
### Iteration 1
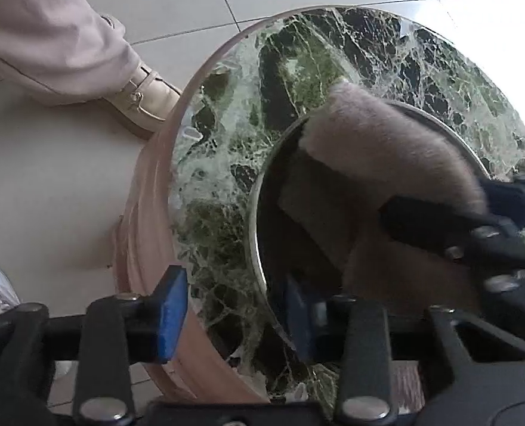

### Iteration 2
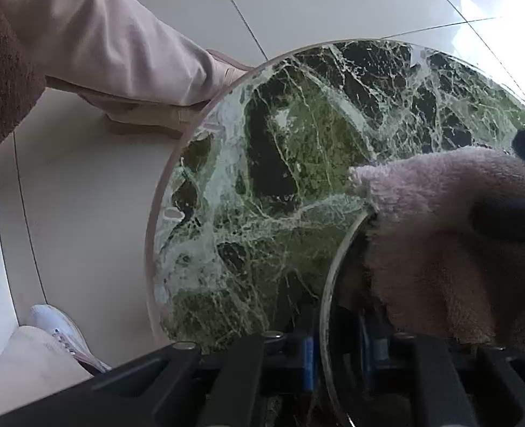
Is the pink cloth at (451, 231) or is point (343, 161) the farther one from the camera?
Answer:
point (343, 161)
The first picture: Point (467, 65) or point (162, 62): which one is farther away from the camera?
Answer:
point (162, 62)
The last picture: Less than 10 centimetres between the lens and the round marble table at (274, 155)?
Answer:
no
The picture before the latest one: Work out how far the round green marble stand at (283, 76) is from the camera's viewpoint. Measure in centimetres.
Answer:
~26.0 centimetres
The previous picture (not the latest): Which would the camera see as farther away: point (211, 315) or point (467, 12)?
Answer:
point (467, 12)
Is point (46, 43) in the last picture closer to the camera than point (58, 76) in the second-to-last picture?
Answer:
yes
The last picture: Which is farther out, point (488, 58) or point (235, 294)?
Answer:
point (488, 58)
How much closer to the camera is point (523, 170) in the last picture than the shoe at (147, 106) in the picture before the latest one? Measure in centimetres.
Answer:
57.4 centimetres
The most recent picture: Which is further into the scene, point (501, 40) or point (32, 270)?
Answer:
point (501, 40)
